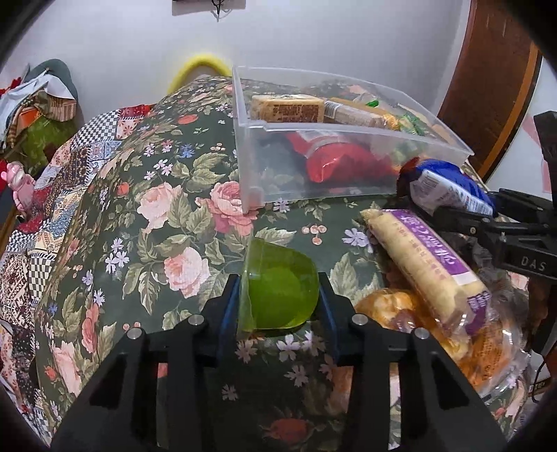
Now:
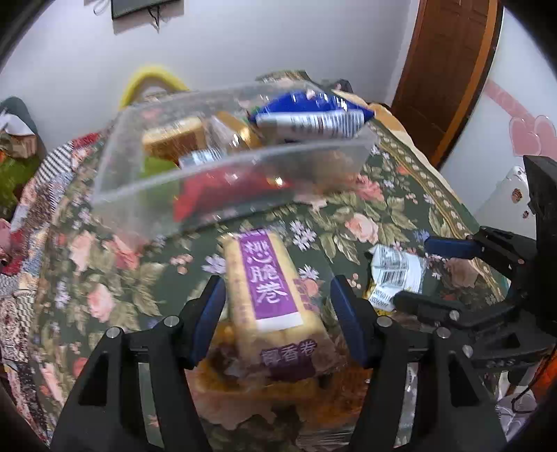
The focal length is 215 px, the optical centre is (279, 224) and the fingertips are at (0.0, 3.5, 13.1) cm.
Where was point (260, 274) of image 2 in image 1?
[429, 242]
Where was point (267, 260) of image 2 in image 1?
[426, 232]
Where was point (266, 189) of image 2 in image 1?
[391, 174]
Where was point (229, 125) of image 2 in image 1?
[358, 108]
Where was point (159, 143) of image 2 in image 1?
[282, 104]
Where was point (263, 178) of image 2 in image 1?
[390, 163]
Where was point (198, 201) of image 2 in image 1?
[337, 167]
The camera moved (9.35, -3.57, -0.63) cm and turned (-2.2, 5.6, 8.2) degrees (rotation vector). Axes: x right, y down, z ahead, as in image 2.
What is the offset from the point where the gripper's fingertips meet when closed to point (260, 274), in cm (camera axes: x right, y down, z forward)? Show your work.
Same point in image 1: (429, 242)
Lens distortion: too large to triangulate
Depth by eye ≈ 12.3 cm
Right of the camera = (x - centre x) * depth / focal length = (260 - 279) * 12.3 / 215 = -1.1 cm
Down from the camera = (y - centre y) * depth / focal length = (274 - 224) * 12.3 / 215 = 2.9 cm
Offset = (right, down, depth) - fingertips = (-1.1, 2.9, 12.3) - (0.0, 3.5, 13.1) = (-1.1, -0.6, -0.8) cm
Would the fingertips close on that exact spot? yes
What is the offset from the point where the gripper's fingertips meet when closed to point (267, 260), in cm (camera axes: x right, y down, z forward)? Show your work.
Same point in image 1: (426, 232)
Lens distortion: too large to triangulate
Depth by eye ≈ 13.4 cm
Right of the camera = (x - centre x) * depth / focal length = (267 - 279) * 13.4 / 215 = -0.7 cm
Down from the camera = (y - centre y) * depth / focal length = (260 - 224) * 13.4 / 215 = 2.2 cm
Offset = (right, down, depth) - fingertips = (-0.7, 2.2, 13.4) - (0.0, 3.5, 13.1) = (-0.7, -1.3, 0.3) cm
Would the fingertips close on that exact spot? maybe
